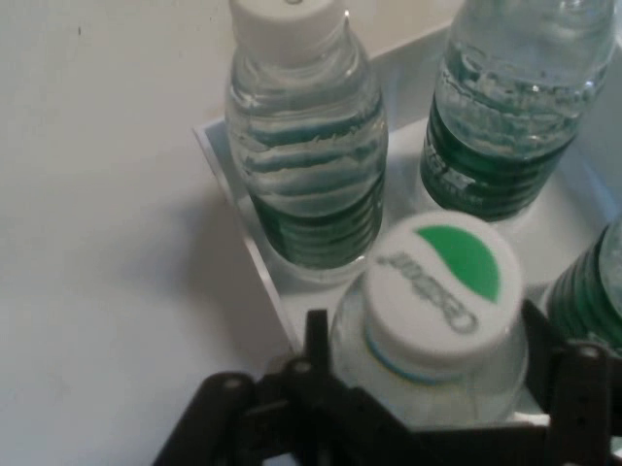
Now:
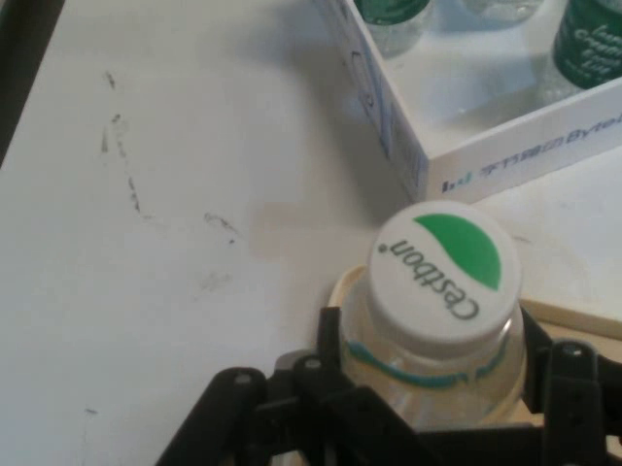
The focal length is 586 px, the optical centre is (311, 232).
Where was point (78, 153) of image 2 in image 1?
out of view
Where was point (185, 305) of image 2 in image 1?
out of view
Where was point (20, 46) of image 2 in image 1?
out of view
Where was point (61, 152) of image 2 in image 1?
out of view
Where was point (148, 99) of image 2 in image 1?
out of view
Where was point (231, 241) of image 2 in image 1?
out of view
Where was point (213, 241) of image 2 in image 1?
out of view
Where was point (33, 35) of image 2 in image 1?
out of view
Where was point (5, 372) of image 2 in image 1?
out of view
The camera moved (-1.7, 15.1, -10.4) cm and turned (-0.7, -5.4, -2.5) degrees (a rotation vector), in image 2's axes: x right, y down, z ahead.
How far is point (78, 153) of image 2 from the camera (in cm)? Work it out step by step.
In image 1: out of view, so can't triangulate
Depth by eye ≈ 41.9 cm
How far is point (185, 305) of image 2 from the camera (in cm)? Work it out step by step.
In image 1: out of view, so can't triangulate
Depth by eye ≈ 36.6 cm
